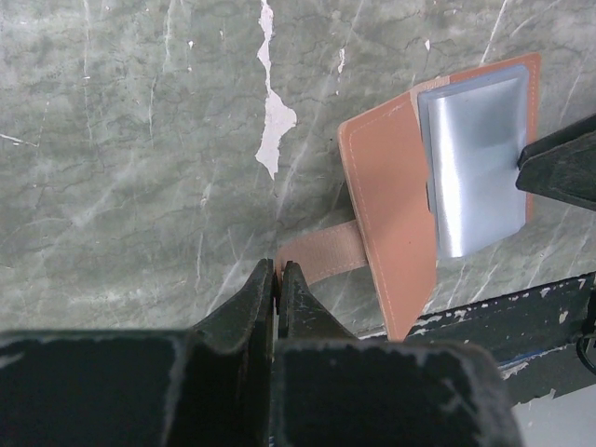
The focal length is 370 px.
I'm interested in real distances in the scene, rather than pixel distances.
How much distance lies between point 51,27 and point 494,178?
0.215m

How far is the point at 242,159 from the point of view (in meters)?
0.169

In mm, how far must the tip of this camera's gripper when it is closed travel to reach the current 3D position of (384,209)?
44

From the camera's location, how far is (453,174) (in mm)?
191

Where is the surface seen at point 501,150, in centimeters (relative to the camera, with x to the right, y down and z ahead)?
(11.1, -4.1, 19.6)

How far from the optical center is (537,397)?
0.318 m

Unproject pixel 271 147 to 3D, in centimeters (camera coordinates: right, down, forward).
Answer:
(-1.2, -3.7, 17.2)

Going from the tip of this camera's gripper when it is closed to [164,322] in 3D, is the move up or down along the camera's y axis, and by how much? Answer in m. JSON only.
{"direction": "down", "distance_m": 0.030}

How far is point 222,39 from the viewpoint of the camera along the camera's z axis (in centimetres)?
15.0

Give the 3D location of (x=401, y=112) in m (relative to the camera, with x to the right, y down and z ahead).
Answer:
(0.047, -0.051, 0.165)

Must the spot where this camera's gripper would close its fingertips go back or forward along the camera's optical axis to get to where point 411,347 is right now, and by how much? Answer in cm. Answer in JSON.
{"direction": "back", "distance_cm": 11.6}

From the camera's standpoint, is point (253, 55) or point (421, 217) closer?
point (253, 55)

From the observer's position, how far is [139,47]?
0.464 ft

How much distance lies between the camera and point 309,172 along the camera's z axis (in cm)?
18.2

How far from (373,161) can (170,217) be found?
0.306 feet

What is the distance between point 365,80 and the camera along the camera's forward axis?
0.177 metres

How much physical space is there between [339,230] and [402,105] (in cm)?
6.8

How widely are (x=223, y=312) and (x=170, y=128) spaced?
0.096 meters

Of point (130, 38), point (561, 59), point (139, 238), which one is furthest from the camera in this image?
point (561, 59)

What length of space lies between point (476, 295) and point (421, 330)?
0.156 ft

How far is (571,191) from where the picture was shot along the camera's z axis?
0.483 feet

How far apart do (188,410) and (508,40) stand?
9.35 inches

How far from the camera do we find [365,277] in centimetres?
21.6

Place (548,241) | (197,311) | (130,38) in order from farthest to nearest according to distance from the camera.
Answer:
(548,241)
(197,311)
(130,38)

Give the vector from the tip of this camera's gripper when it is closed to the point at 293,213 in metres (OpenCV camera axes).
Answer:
(-0.003, -0.025, 0.037)

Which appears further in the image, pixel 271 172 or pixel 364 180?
pixel 271 172
